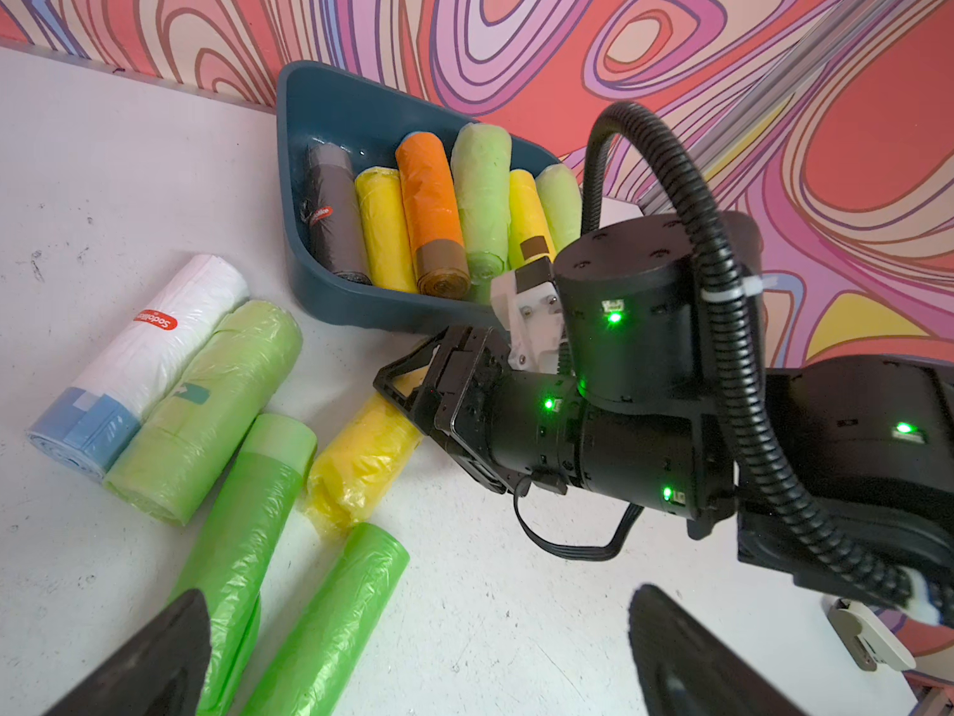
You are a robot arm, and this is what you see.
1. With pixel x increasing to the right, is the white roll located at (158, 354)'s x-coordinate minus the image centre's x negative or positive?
Negative.
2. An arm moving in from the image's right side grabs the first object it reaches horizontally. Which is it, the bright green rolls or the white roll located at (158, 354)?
The bright green rolls.
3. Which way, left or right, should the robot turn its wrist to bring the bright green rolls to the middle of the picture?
Left.
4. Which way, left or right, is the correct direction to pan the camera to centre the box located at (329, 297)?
Left.
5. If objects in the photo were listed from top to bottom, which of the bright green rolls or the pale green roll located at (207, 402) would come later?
The bright green rolls.
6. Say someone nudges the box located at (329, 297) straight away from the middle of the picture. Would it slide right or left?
Left.
